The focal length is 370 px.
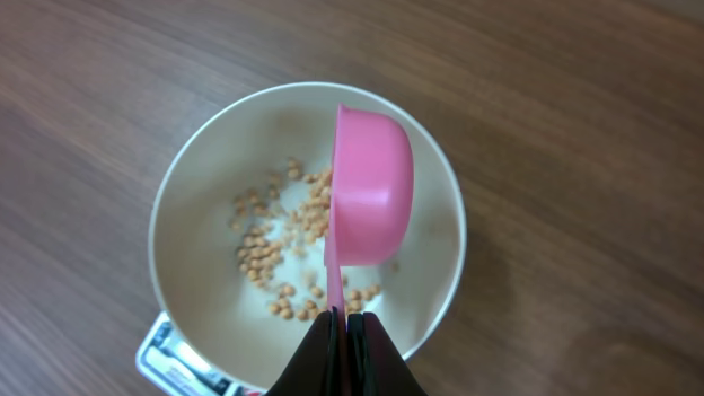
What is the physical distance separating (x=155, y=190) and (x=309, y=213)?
15.6 centimetres

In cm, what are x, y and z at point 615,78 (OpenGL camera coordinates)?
(22.7, 10.3, -31.3)

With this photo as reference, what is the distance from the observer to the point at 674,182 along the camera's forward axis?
0.287 meters

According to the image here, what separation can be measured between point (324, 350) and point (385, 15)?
345mm

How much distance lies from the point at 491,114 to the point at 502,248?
11.4 centimetres

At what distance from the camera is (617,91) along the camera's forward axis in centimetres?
31.0

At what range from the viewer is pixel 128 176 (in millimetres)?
320

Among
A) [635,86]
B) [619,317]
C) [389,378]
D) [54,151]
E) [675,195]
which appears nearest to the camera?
[389,378]

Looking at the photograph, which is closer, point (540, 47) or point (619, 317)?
point (619, 317)

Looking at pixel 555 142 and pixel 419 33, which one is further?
pixel 419 33

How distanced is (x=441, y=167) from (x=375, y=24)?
8.29 inches

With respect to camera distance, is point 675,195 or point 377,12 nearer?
point 675,195

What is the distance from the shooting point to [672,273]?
0.270m

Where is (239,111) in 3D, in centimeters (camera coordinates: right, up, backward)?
(-6.7, 5.2, -21.8)

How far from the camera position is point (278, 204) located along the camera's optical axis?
254 mm

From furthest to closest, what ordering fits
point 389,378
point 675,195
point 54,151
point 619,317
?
point 54,151
point 675,195
point 619,317
point 389,378

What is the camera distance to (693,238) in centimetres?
27.5

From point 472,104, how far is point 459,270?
18.5 centimetres

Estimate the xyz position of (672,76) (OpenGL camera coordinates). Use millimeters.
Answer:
(273, 104, -311)

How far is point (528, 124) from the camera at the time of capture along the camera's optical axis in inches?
12.11

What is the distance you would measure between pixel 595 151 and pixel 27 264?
0.483m

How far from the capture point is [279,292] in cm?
24.1

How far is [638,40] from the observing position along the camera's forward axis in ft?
1.056
